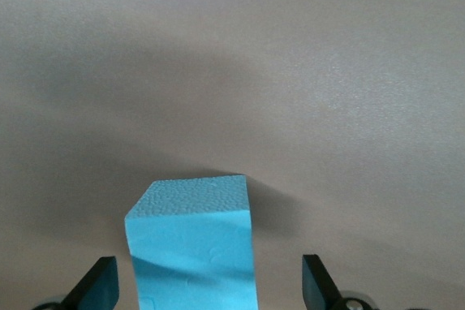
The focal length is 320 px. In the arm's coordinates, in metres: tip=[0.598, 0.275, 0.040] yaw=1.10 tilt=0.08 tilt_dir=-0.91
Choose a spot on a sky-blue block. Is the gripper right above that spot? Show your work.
Sky-blue block: at (193, 266)
Where the gripper would land: (210, 260)
Gap right in the picture: about -0.006 m
Gap up in the picture: about 0.009 m
Picture right, in the arm's axes = (cos(yaw), sin(yaw)) = (cos(1.10), sin(1.10)) = (0.454, 0.891)
Picture up, in the arm's axes = (-sin(yaw), cos(yaw)) = (-0.891, 0.454)
Move = gap right * picture right + gap up * picture up = -0.006 * (0.454, 0.891) + 0.009 * (-0.891, 0.454) = (-0.011, -0.001) m
New position = tip + move = (0.598, 0.275) + (-0.011, -0.001) = (0.587, 0.274) m
Length of the move = sqrt((-0.011)^2 + (-0.001)^2) = 0.011 m
Lined up (within 0.02 m)? 0.011 < 0.02, so yes
